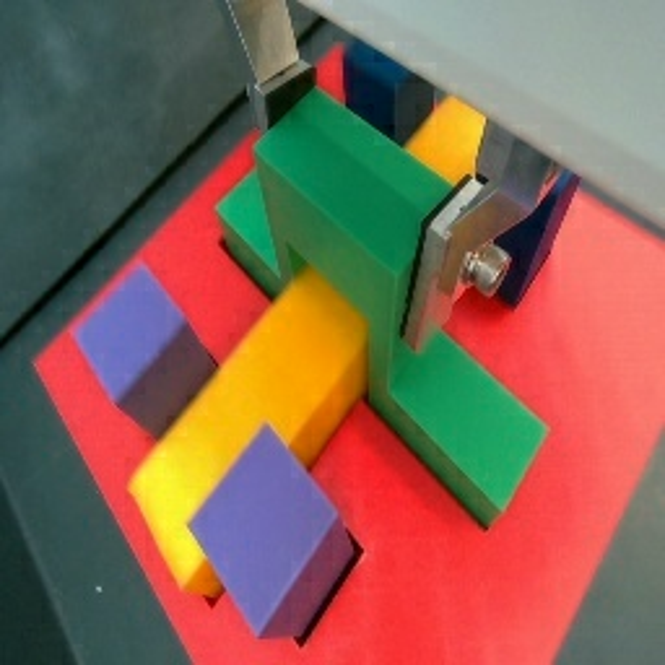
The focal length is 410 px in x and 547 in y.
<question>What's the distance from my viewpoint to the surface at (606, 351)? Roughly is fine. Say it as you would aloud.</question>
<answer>seventeen centimetres</answer>
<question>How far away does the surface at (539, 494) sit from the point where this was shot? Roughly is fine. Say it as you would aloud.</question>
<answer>fifteen centimetres</answer>
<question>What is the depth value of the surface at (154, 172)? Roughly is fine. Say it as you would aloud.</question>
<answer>thirty-one centimetres</answer>
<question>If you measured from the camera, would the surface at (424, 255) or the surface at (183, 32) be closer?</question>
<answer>the surface at (424, 255)</answer>
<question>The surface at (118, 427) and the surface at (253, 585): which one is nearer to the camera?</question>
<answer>the surface at (253, 585)</answer>
